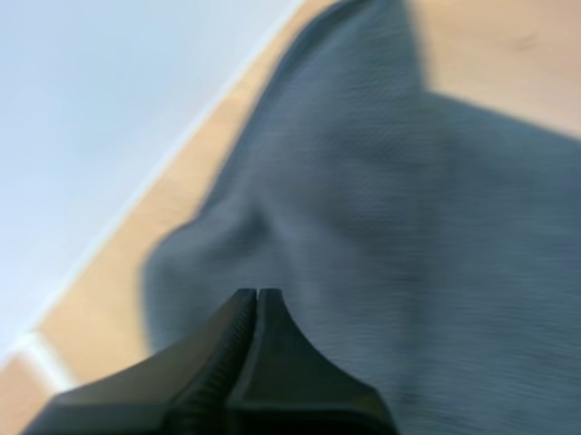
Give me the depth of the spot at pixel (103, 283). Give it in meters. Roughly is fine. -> 0.22m
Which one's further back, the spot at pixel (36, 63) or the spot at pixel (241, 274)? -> The spot at pixel (241, 274)
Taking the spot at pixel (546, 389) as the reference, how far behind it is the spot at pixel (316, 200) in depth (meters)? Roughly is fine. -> 0.05m
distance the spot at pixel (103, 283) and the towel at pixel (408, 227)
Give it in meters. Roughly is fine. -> 0.19m
